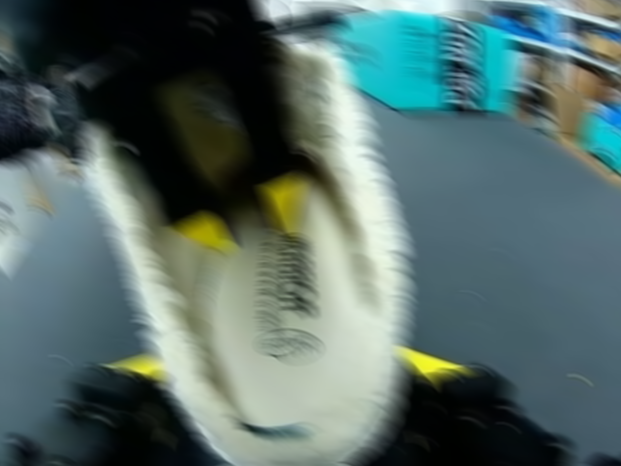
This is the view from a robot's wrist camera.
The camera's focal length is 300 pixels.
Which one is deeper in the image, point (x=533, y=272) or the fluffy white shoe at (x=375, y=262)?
The farther one is point (x=533, y=272).
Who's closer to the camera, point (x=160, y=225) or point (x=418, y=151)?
Point (x=160, y=225).
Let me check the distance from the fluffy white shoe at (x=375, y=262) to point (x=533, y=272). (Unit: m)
~0.127m
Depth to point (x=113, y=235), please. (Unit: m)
Roughly 0.198m.
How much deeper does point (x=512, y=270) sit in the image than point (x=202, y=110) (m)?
Roughly 0.026m.
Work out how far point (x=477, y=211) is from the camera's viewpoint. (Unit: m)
Looks like 0.188m.
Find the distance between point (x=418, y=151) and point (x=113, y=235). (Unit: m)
That's roughly 0.283m.
